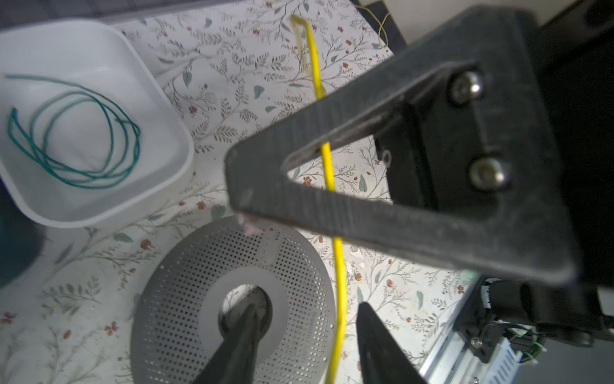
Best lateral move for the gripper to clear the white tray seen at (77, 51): right.
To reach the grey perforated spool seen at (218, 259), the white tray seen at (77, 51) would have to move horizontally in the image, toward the right.
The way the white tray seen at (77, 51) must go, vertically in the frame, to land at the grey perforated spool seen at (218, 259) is down.
